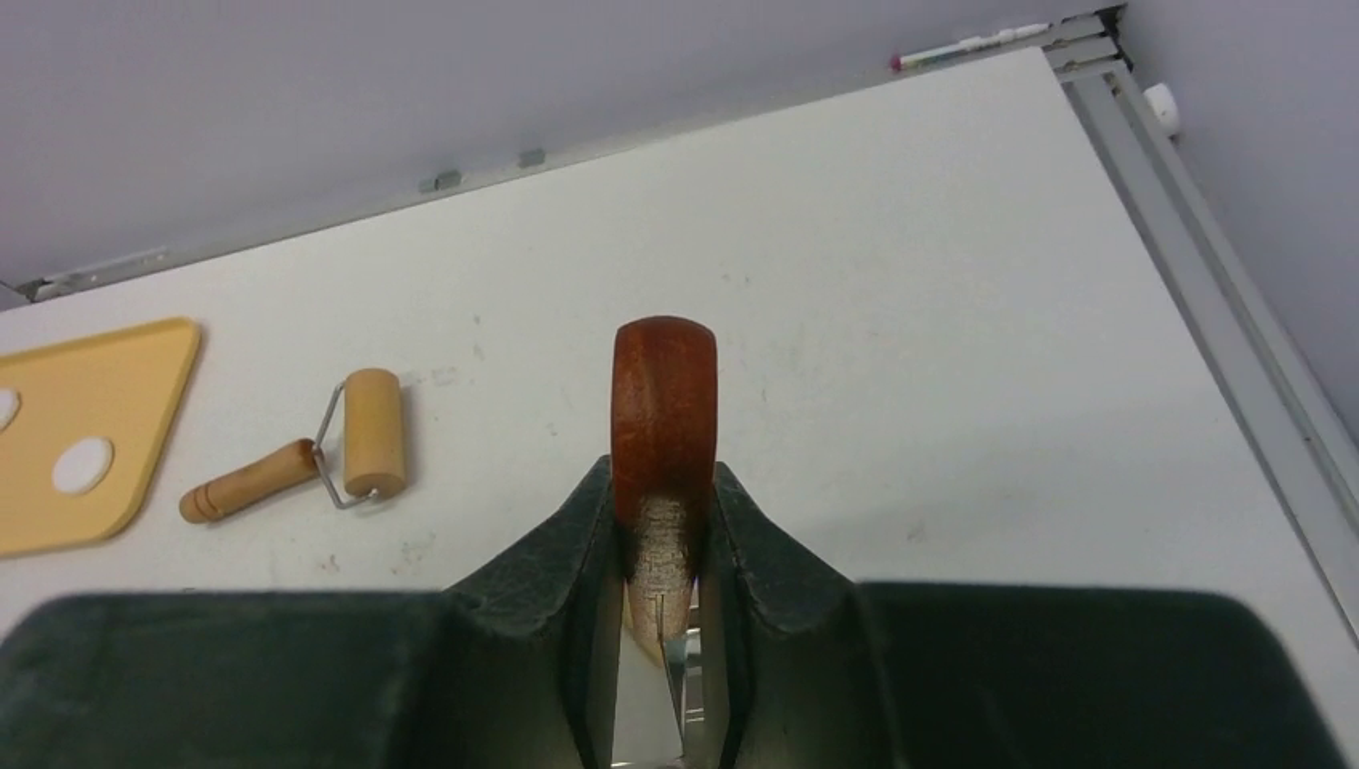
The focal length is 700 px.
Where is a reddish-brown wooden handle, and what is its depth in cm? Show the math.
Pixel: (662, 415)
Edges: (612, 477), (712, 477)
Size in pixels = 712 - 612 = 100 px
Physical size ≈ 1.6 cm
Depth = focal length × physical size / size in pixels = 700 × 1.6 / 100 = 11.2 cm
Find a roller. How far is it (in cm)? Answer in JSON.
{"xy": [371, 388], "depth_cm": 52.1}
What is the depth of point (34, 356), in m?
0.709
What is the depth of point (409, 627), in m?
0.032
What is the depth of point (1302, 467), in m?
0.373
